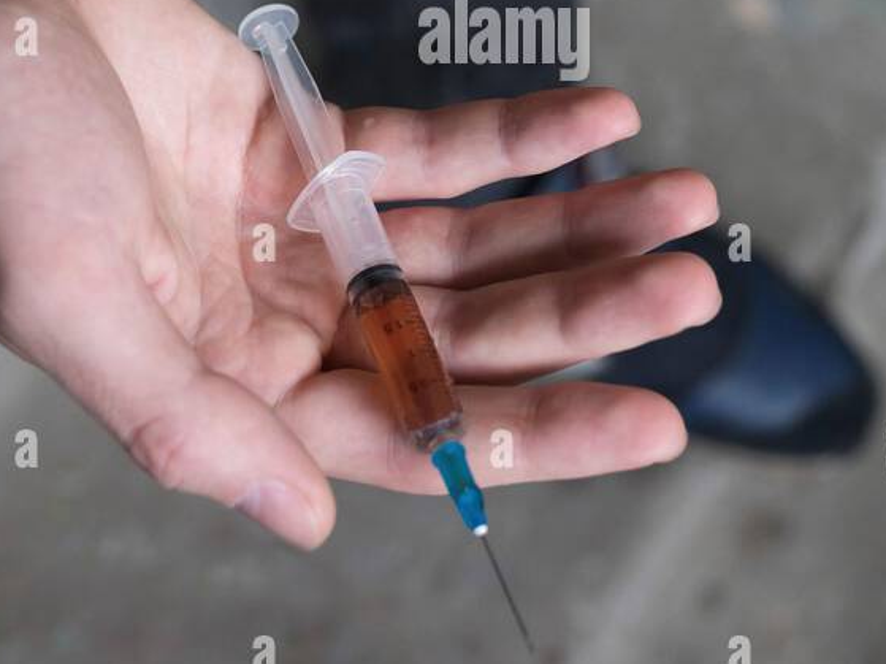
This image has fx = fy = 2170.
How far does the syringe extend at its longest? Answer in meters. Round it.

0.14 metres

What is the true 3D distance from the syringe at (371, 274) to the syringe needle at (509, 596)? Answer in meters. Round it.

0.08 metres

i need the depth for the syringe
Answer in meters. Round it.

0.45 metres

